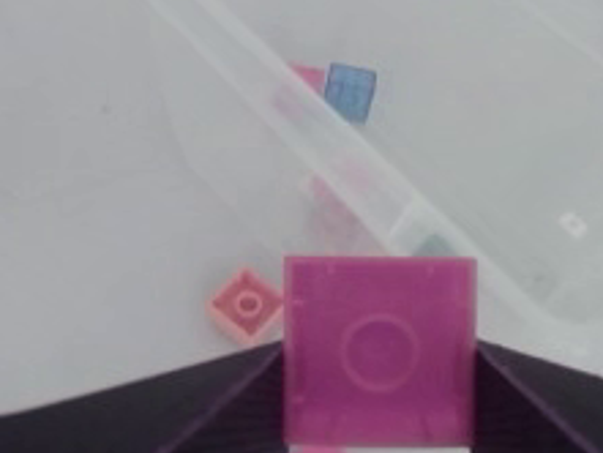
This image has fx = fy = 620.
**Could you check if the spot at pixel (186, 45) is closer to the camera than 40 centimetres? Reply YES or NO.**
YES

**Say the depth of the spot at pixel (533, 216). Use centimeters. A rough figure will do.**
39 centimetres

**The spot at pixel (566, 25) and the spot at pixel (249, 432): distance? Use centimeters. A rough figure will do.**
28 centimetres

